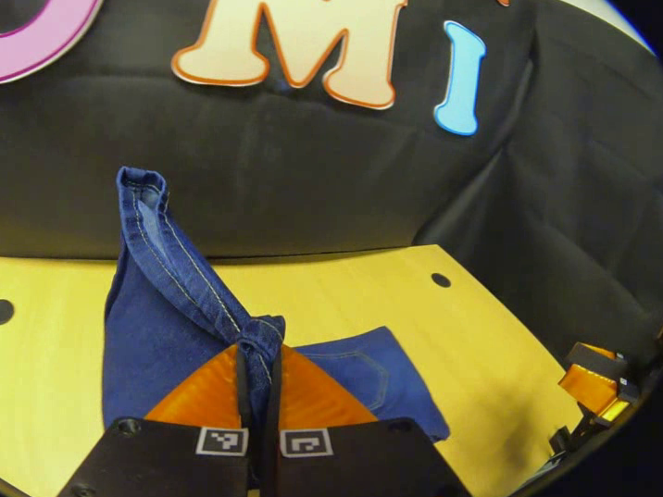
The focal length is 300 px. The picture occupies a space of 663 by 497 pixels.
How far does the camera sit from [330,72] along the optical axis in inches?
13.14

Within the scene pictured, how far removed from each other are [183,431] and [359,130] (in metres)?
0.459

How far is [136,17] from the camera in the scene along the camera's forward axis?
161mm

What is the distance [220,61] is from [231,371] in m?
0.338

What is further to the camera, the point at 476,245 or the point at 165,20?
the point at 476,245

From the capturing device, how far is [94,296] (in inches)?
12.51

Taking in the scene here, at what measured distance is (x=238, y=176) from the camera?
0.377 meters

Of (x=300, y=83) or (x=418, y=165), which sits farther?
(x=418, y=165)

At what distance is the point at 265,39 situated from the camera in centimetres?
25.8

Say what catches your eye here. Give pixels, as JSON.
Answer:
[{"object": "yellow table", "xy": [26, 370]}]

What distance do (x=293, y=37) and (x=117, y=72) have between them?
214 mm

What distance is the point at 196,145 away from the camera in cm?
31.4

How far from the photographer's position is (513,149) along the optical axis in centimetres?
67.1

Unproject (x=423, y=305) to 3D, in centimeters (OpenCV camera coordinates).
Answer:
(18.7, 12.9, 56.5)

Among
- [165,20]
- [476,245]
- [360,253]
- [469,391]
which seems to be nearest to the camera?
[165,20]

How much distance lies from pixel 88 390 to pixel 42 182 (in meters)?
0.300

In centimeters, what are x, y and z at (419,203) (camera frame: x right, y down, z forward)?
(19.9, -10.9, 63.1)

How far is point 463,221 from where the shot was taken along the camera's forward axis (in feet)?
2.518
